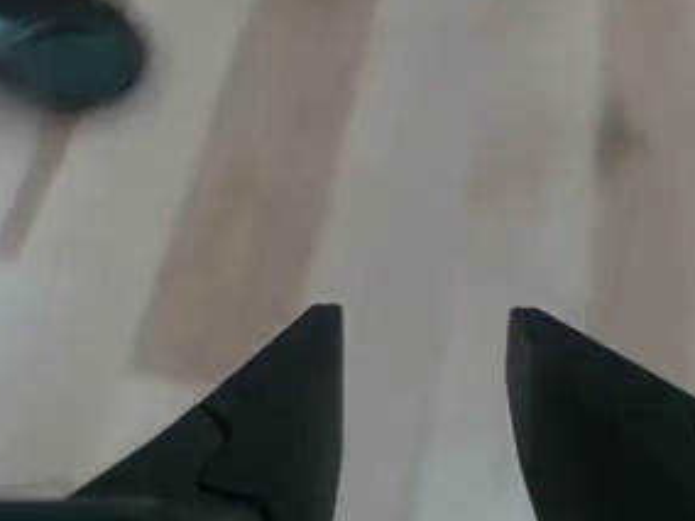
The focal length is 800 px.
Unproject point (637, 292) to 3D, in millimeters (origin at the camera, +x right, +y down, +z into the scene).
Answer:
(93, 10, 255)

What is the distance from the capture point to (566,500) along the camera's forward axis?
8.6cm

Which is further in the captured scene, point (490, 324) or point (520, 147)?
point (520, 147)

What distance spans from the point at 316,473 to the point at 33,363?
180mm

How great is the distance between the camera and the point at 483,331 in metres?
0.247

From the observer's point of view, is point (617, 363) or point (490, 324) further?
point (490, 324)

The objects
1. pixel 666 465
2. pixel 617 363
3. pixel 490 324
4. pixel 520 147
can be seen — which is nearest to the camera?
pixel 666 465

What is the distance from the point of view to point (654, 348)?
24.7 centimetres

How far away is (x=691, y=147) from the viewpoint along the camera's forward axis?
0.279 metres

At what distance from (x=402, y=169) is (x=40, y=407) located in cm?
13.5

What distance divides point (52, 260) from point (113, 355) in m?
0.039

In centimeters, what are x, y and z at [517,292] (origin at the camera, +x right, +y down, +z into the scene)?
(5.4, 1.0, 25.3)

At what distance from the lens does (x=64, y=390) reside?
9.26 inches

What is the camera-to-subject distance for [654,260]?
0.851 feet

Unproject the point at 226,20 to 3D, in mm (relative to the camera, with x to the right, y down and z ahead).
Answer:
(-46, -91, 296)

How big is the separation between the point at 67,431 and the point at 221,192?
0.088m

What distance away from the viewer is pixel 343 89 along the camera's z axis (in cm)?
28.4

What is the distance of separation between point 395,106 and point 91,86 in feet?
0.350

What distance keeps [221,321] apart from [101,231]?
51mm

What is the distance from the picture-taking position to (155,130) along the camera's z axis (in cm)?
27.4

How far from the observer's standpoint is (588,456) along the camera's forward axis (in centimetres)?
8.0

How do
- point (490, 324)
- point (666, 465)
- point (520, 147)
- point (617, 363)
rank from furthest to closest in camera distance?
point (520, 147) > point (490, 324) > point (617, 363) > point (666, 465)

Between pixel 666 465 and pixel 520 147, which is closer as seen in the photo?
pixel 666 465
